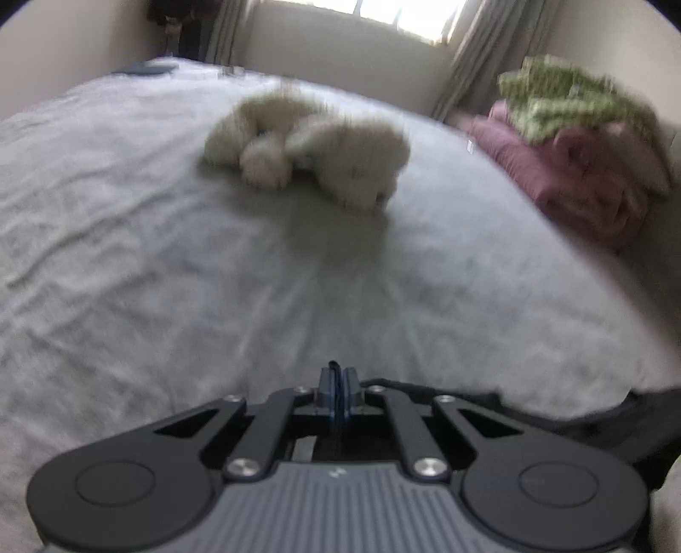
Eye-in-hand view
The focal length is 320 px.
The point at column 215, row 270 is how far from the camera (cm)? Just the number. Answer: 24.7
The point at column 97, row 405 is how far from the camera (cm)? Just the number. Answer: 14.1
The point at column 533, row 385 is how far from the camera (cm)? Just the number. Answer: 26.3
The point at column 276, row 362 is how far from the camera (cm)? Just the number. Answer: 20.6
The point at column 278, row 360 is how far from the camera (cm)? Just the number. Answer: 20.7
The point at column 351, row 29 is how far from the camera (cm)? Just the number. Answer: 160.3
